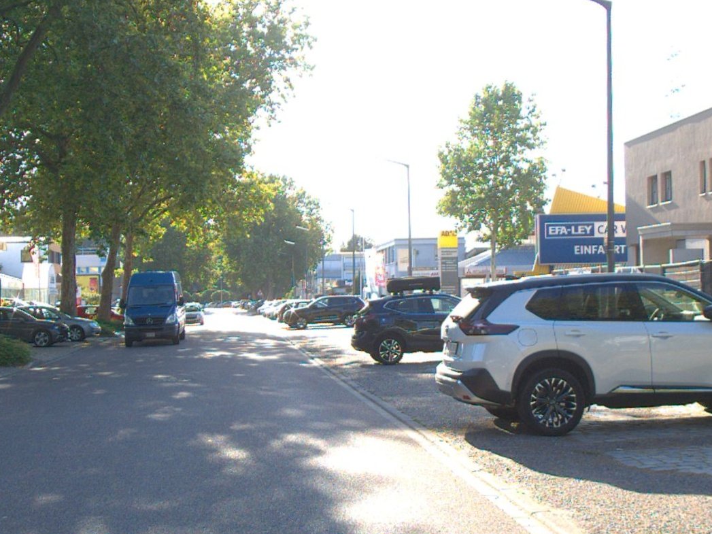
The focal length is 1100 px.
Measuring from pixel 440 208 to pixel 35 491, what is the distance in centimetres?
6570

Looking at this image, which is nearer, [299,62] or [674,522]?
[674,522]

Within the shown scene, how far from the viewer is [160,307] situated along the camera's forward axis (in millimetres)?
39555

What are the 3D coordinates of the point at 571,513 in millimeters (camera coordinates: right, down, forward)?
(1429, 1564, 7413)

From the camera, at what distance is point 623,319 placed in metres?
12.6

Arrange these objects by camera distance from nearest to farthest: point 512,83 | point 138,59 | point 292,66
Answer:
1. point 138,59
2. point 292,66
3. point 512,83

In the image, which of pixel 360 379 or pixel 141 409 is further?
pixel 360 379

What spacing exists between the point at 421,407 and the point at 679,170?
1309 inches

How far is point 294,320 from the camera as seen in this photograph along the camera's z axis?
6069cm

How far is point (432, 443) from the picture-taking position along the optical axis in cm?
1112

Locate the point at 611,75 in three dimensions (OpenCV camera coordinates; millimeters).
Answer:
(6348, -4555, 28194)

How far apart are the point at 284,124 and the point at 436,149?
2396 cm

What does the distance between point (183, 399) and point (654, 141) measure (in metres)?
36.0

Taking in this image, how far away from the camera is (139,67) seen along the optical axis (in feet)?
88.3

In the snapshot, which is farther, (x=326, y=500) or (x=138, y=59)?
(x=138, y=59)

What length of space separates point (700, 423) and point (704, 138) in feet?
109

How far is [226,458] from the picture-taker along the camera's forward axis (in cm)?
985

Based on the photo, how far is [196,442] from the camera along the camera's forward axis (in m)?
10.9

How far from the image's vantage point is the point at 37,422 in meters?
12.7

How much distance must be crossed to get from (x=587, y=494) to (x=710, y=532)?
1.48 metres

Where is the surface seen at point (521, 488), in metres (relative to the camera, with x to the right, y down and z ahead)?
(1.26, 1.61, 8.46)

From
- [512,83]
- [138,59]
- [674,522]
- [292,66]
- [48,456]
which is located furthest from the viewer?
[512,83]

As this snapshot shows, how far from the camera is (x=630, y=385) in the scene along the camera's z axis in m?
12.5
